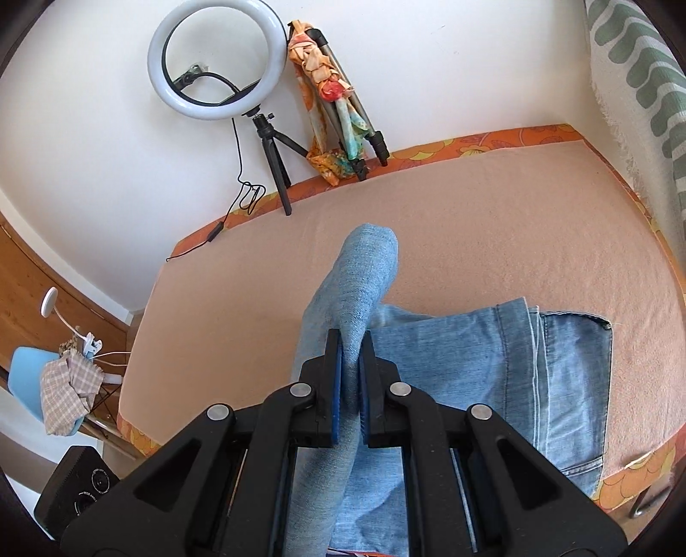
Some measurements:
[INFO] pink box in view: False.
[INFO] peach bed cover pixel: [493, 223]
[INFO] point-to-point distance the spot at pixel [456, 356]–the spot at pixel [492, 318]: 1.8 inches.
